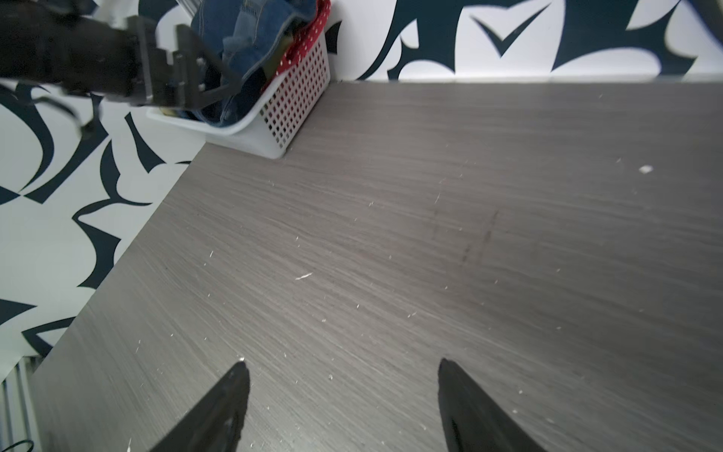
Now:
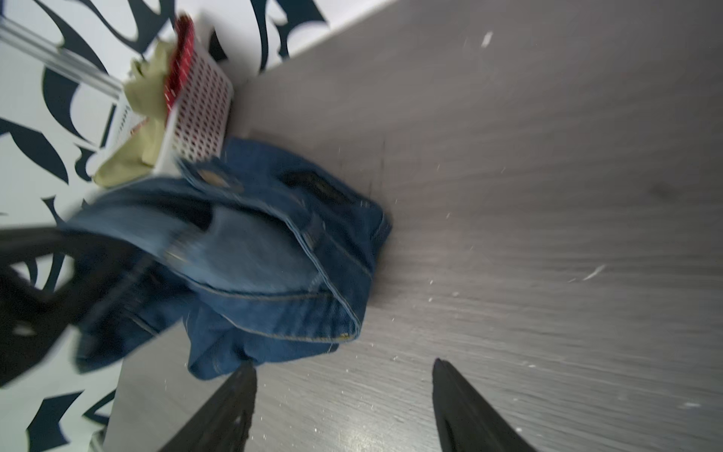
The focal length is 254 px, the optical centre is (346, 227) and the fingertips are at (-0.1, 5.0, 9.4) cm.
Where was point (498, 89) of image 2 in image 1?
[651, 223]
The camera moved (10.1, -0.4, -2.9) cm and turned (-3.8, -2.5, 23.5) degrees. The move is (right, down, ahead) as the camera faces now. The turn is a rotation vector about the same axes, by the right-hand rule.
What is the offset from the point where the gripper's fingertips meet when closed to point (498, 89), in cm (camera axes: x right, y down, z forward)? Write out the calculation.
Same point in image 1: (651, 223)
Lens distortion: small
Without the rotation = (651, 223) rotated by (3.8, 2.5, -23.5) degrees = (653, 73)
Shift in x = 653 − 498 = 155 px
Pixels from centre = 653 − 346 = 307 px
Depth = (focal length × move right − pixels from centre × move ahead) ÷ shift = (254 × 10.1 − 307 × (-2.9)) ÷ 155 = (2565.4 − (-890.3)) ÷ 155 = 3455.7 ÷ 155 = 22.3 cm
Right of the camera ≈ 13.4 cm
Down from the camera ≈ -11.5 cm
From the fingertips = (right, down, depth) − fingertips = (13.4, -11.5, 22.3) − (-0.1, 5.0, 9.4) = (13.5, -16.5, 12.9) cm
Between the fingers? no
